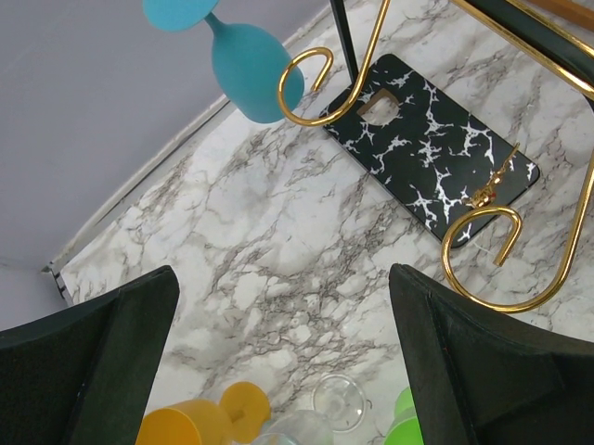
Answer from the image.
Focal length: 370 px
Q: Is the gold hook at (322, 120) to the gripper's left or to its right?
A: Right
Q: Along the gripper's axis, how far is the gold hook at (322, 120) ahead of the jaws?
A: Approx. 112 millimetres
